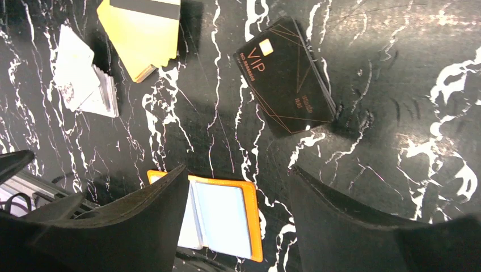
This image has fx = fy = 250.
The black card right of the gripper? Yes
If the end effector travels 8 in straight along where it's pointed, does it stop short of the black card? No
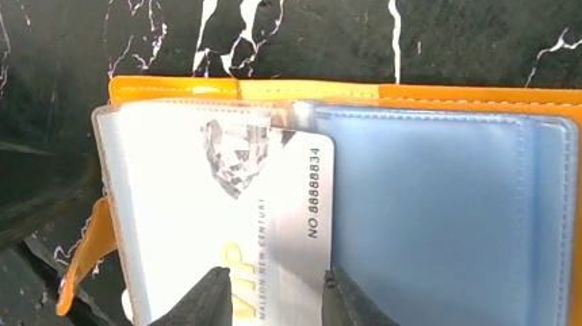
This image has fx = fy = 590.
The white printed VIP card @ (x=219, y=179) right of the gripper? No
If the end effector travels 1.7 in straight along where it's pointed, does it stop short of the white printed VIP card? No
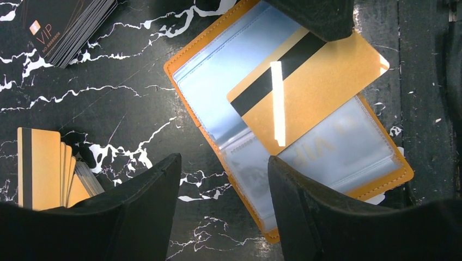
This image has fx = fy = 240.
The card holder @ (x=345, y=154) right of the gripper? Yes
